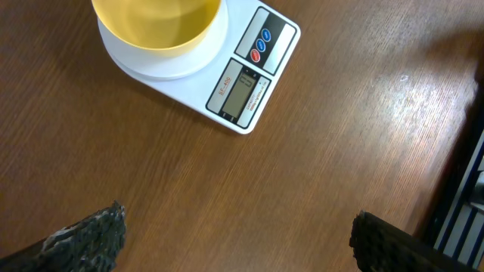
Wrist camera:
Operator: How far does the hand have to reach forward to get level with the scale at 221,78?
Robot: 21.5cm
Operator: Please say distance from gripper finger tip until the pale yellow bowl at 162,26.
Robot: 24.4cm
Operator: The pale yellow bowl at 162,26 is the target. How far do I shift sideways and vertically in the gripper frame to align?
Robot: left by 8.7cm, then up by 6.4cm
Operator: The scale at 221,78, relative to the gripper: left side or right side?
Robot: left
